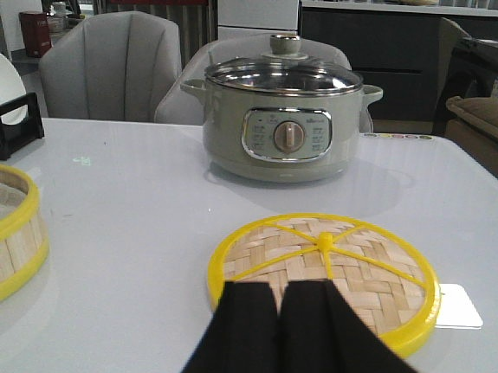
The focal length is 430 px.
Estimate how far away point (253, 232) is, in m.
0.462
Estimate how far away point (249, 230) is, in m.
0.471
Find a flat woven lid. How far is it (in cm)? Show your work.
Position in the image: (346, 260)
Edge pixels: (217, 247), (440, 303)
Size in the image = √((440 - 217)² + (303 - 247)²) = 230 px
Actual size ≈ 21.7 cm
Distance from the camera = focal length · actual size / size in the image = 430 · 21.7 / 230 = 40.6 cm
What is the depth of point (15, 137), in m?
0.695
